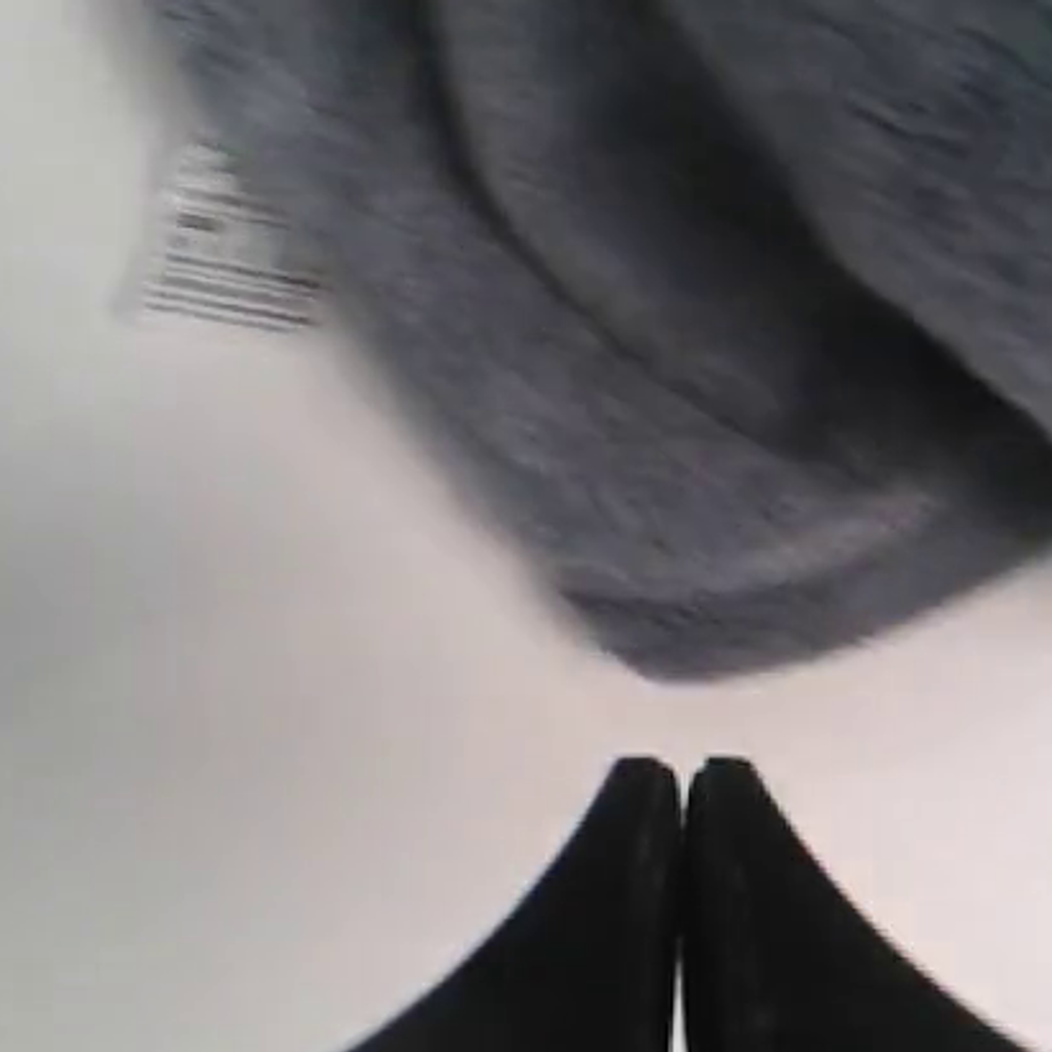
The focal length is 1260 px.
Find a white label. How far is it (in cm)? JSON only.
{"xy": [226, 262], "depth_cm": 20.0}
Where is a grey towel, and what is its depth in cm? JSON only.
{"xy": [694, 262], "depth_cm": 16.2}
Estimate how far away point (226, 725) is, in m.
0.199
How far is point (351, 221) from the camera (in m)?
0.172
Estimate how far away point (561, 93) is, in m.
0.149
